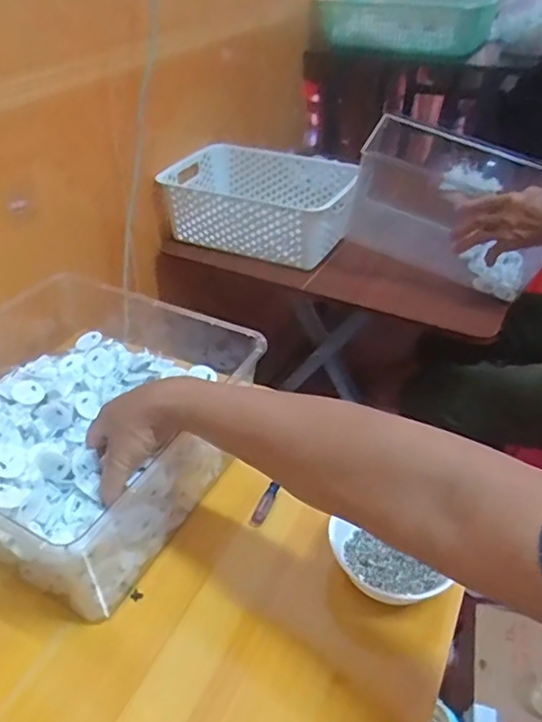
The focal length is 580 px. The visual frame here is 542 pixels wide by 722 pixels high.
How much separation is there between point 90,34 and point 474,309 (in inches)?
25.45

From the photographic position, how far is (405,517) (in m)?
0.350

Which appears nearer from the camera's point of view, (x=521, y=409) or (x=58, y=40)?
(x=58, y=40)

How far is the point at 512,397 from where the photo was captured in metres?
1.017

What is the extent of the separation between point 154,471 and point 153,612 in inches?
5.46

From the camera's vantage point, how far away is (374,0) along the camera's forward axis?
1190 millimetres

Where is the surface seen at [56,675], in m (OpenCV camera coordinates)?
(-0.178, 0.260, 0.480)

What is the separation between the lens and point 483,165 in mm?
1109

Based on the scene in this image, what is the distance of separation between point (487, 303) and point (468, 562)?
0.597m

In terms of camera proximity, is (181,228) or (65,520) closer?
(65,520)

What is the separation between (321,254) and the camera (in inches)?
35.02

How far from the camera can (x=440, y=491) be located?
0.337 meters

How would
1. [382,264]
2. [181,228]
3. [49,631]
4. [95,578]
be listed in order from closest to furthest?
[95,578], [49,631], [382,264], [181,228]

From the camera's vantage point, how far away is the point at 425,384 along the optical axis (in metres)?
1.144

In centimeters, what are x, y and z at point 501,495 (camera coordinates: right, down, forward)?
(12.7, 7.4, 32.3)

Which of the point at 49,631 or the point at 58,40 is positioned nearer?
the point at 49,631

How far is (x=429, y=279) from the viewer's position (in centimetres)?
83.8

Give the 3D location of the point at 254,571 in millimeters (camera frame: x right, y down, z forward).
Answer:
(-16, 208, 573)

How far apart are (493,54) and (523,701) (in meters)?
1.187

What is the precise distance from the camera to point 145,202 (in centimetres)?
94.8

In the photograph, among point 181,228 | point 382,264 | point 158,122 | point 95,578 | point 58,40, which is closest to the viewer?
point 95,578

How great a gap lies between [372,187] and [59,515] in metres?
0.683
